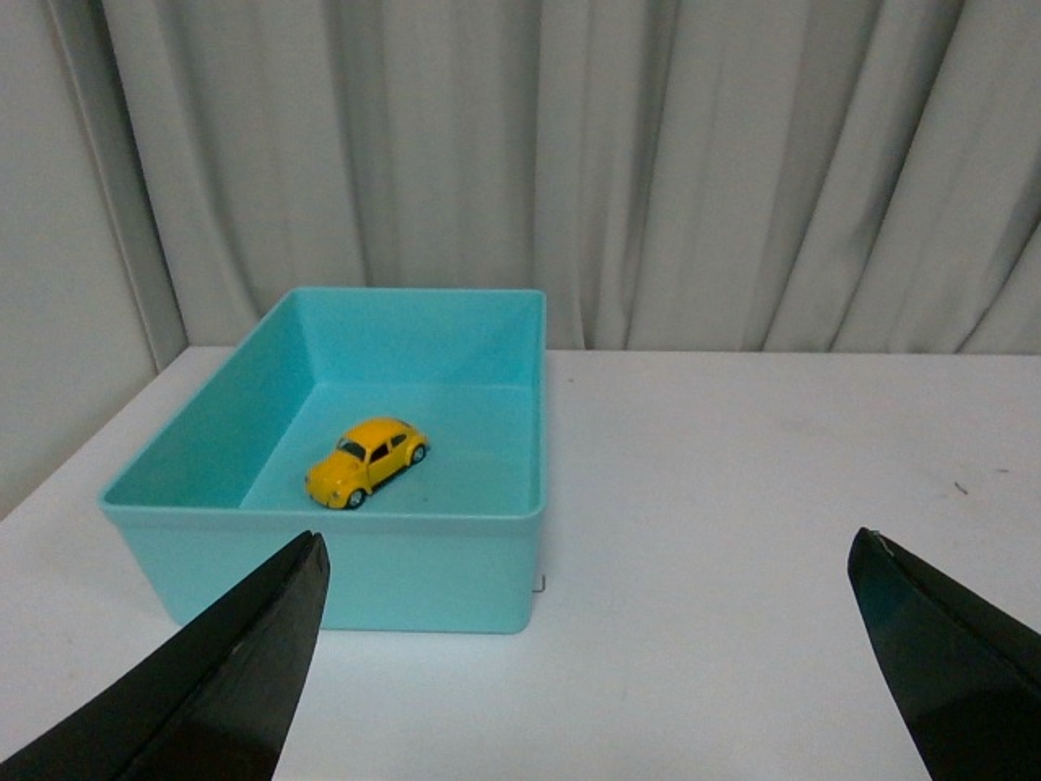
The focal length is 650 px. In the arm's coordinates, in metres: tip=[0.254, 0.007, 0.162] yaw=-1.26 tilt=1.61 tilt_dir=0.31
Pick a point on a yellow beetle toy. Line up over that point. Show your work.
Yellow beetle toy: pixel (366, 461)
Where the gripper would land: below the picture
Error right in the picture ≈ -0.117 m
Error up in the picture ≈ 0.319 m
Picture right, in the arm's axes = (cos(yaw), sin(yaw)) = (cos(-1.26), sin(-1.26)) = (0.306, -0.952)
Picture up, in the arm's axes = (-sin(yaw), cos(yaw)) = (0.952, 0.306)
Move = error right × picture right + error up × picture up = -0.117 × (0.306, -0.952) + 0.319 × (0.952, 0.306) = (0.268, 0.209) m
New position = tip + move = (0.254, 0.007) + (0.268, 0.209) = (0.522, 0.216) m
Distance to move = √(0.268² + 0.209²) = 0.340 m
Lined up already (within 0.02 m)? 0.340 ≥ 0.02, so no
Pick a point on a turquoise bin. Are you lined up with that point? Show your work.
Turquoise bin: pixel (426, 573)
Where the gripper would land: below the picture
Error right in the picture ≈ -0.056 m
Error up in the picture ≈ 0.189 m
Picture right, in the arm's axes = (cos(yaw), sin(yaw)) = (cos(-1.26), sin(-1.26)) = (0.306, -0.952)
Picture up, in the arm's axes = (-sin(yaw), cos(yaw)) = (0.952, 0.306)
Move = error right × picture right + error up × picture up = -0.056 × (0.306, -0.952) + 0.189 × (0.952, 0.306) = (0.163, 0.111) m
New position = tip + move = (0.254, 0.007) + (0.163, 0.111) = (0.417, 0.118) m
Distance to move = √(0.163² + 0.111²) = 0.197 m
Lined up (within 0.02 m)? 0.197 ≥ 0.02, so no
